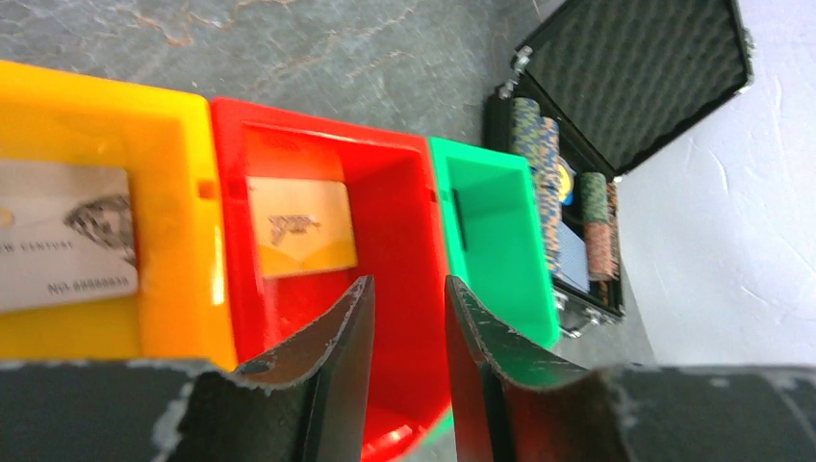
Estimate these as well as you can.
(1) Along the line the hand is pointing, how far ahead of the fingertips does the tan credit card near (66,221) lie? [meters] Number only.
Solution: 0.025
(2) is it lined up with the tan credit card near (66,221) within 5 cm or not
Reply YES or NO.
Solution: NO.
